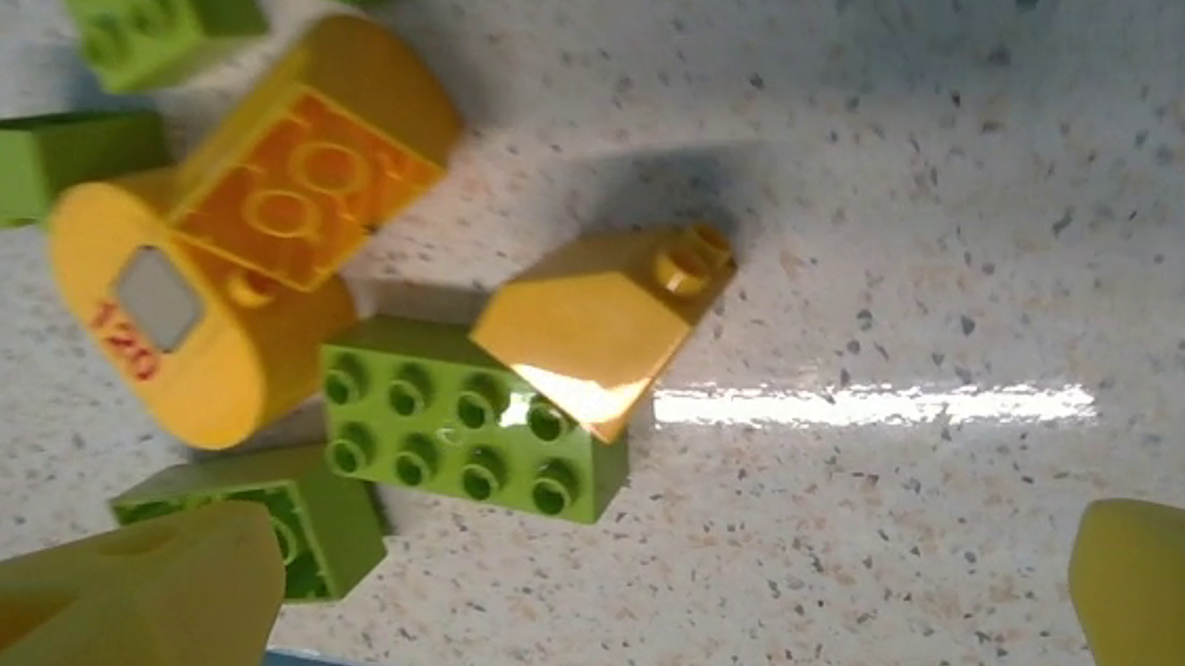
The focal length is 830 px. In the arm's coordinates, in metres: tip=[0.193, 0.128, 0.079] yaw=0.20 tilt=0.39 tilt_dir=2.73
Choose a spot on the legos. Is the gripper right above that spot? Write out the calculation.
Legos: at (473, 450)
Going straight down, the gripper lands at: (789, 329)
Error right in the image ≈ -0.060 m
Error up in the image ≈ -0.027 m
Image right, in the arm's axes = (cos(yaw), sin(yaw)) = (cos(0.20), sin(0.20)) = (0.980, 0.199)
Image up, in the arm's axes = (-sin(yaw), cos(yaw)) = (-0.199, 0.980)
Move = error right × image right + error up × image up = -0.060 × (0.980, 0.199) + (-0.027) × (-0.199, 0.980) = (-0.053, -0.038) m
Goal = tip + move = (0.193, 0.128) + (-0.053, -0.038) = (0.140, 0.090) m
Distance to move = √((-0.053)² + (-0.038)²) = 0.065 m
Lined up (within 0.02 m)? 0.065 ≥ 0.02, so no
